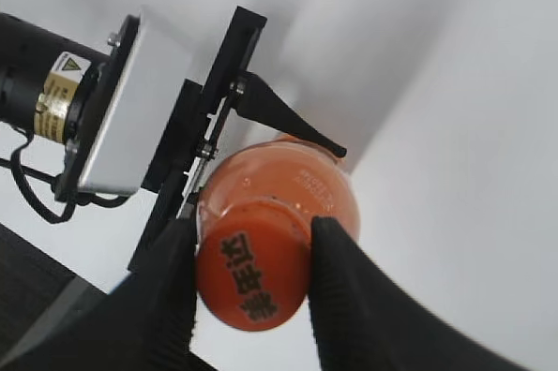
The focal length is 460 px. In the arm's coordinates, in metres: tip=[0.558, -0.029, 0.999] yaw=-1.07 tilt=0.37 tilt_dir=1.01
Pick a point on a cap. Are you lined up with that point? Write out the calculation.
Cap: at (253, 274)
Going straight down, the gripper lands at: (255, 254)
Error right in the picture ≈ 0.000 m
Error up in the picture ≈ -0.001 m
Picture right, in the arm's axes = (cos(yaw), sin(yaw)) = (cos(-1.07), sin(-1.07)) = (0.480, -0.877)
Picture up, in the arm's axes = (-sin(yaw), cos(yaw)) = (0.877, 0.480)
Move = error right × picture right + error up × picture up = 0.000 × (0.480, -0.877) + (-0.001) × (0.877, 0.480) = (-0.001, 0.000) m
Goal = tip + move = (0.558, -0.029) + (-0.001, 0.000) = (0.557, -0.029) m
Length of the move = √((-0.001)² + 0.000²) = 0.001 m
Lined up (within 0.02 m)? 0.001 < 0.02, so yes
